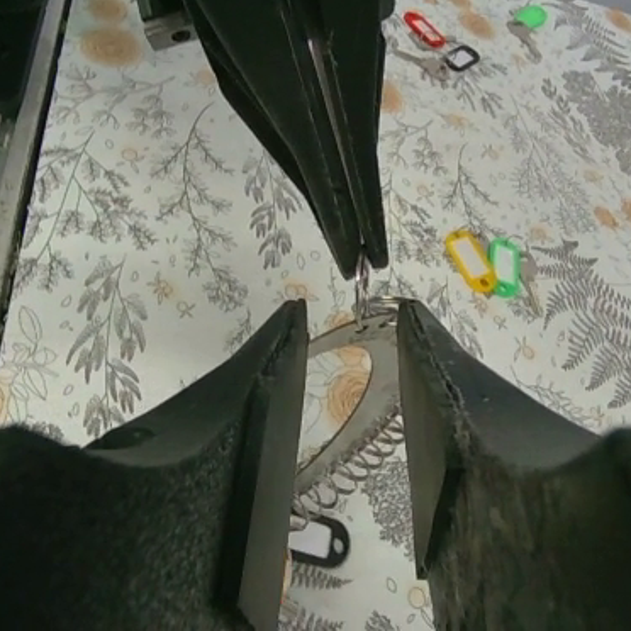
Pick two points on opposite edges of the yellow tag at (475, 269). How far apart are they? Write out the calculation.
Physical size ≈ 4.8 cm
Endpoints: (454, 231), (488, 292)
Size in pixels = sqrt((488 - 454)^2 + (292 - 231)^2) = 70 px
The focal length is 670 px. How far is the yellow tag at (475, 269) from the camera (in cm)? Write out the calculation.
Distance from the camera = focal length * physical size / size in pixels = 670 * 4.8 / 70 = 45.9 cm
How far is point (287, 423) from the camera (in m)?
0.107
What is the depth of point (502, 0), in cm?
69.8
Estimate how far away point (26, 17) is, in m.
0.422
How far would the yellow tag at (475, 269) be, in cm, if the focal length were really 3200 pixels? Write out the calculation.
Distance from the camera = focal length * physical size / size in pixels = 3200 * 4.8 / 70 = 219.4 cm
